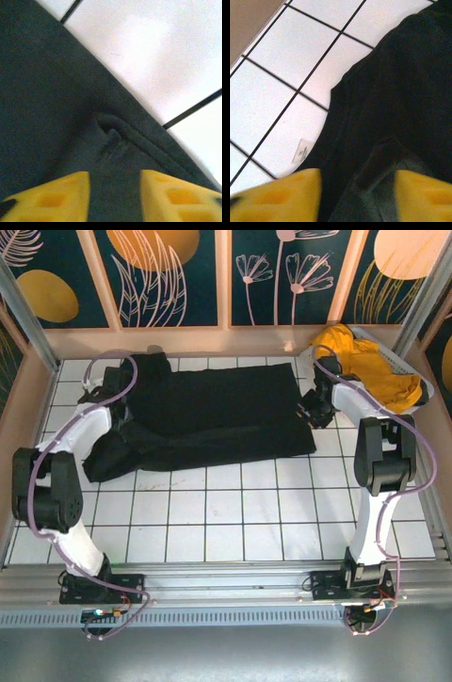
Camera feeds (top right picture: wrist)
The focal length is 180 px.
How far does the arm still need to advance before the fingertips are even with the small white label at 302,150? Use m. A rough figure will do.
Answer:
0.10
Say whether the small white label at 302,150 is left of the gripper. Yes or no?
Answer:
yes
